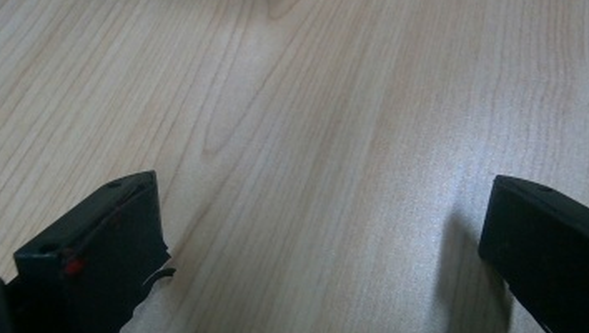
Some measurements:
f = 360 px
**Question:** hey which is further back, the spot at pixel (228, 102) or the spot at pixel (549, 200)
Use a full sentence.
**Answer:** Measured from the camera, the farther of the spot at pixel (228, 102) and the spot at pixel (549, 200) is the spot at pixel (228, 102).

**Question:** Compute the depth of the spot at pixel (315, 275) in camera coordinates. Use a full sentence.
**Answer:** In camera coordinates, the spot at pixel (315, 275) has a depth of 9.8 centimeters.

**Question:** Nearer to camera: the spot at pixel (353, 14), or the spot at pixel (450, 245)? Use a full sentence.
**Answer:** Between the spot at pixel (353, 14) and the spot at pixel (450, 245), the one more in the foreground is the spot at pixel (450, 245).

**Question:** Taking depth into account, what's the distance between the spot at pixel (158, 207) and the spot at pixel (549, 200)? Use a full sentence.
**Answer:** In the real scene, the spot at pixel (158, 207) and the spot at pixel (549, 200) are separated by 8.4 centimeters, point to point.

**Question:** What's the depth to the spot at pixel (158, 207)? Use a full sentence.
**Answer:** The picture puts the spot at pixel (158, 207) at a depth of 8.2 centimeters.

